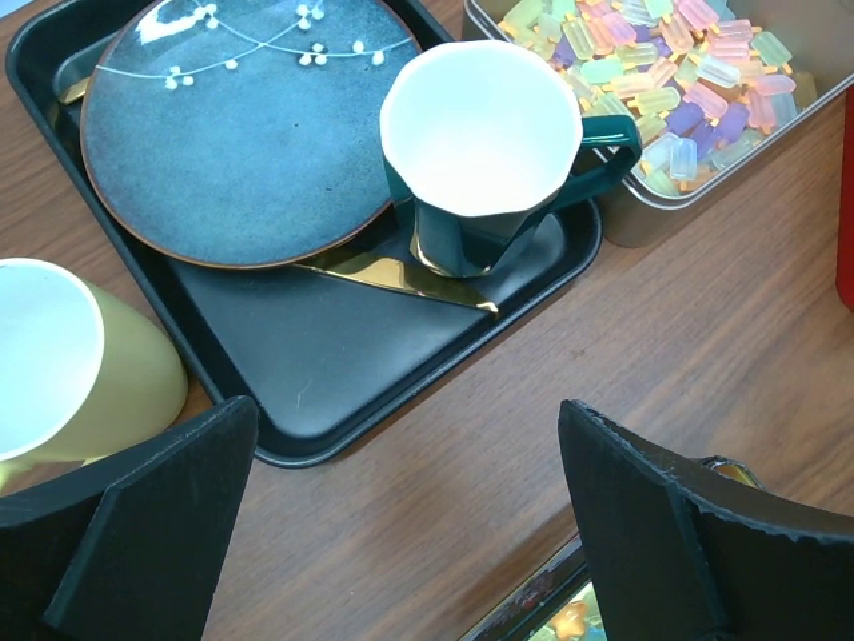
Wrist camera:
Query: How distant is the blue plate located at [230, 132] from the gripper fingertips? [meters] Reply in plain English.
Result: Measured from the fingertips, the blue plate located at [230, 132] is 0.262m away.
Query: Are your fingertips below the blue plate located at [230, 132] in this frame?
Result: Yep.
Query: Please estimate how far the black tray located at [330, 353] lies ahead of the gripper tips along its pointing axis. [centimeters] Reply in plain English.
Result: Counting only the direction the gripper points, the black tray located at [330, 353] is ahead of the jaw tips by 11.0cm.
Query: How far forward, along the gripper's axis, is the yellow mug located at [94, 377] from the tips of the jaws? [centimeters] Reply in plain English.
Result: Along where the gripper points, the separation between its tips and the yellow mug located at [94, 377] is 3.7cm.
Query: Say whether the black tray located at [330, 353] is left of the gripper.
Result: Yep
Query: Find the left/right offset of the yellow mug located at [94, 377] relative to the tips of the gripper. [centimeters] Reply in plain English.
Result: Taken left-right from the claw, the yellow mug located at [94, 377] is located 12.3cm left.
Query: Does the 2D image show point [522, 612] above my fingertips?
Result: Nope.
